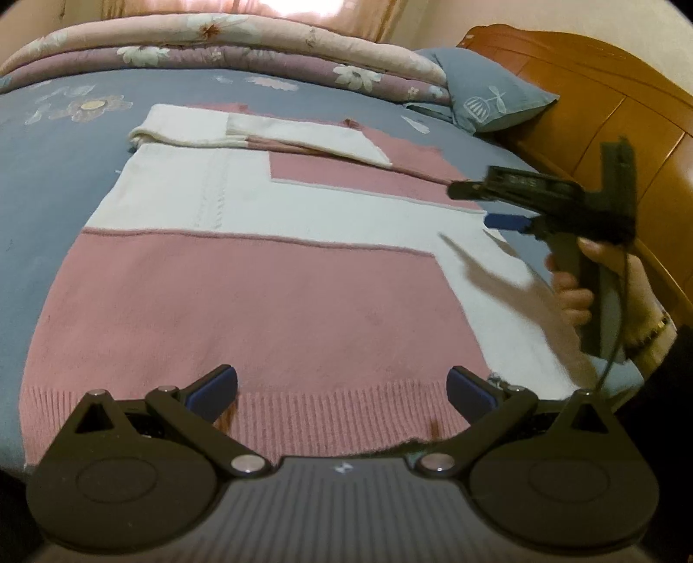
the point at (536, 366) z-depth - 22.2 cm
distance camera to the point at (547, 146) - 87.1 cm
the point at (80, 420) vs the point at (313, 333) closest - The point at (80, 420)
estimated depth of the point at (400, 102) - 97.7 cm
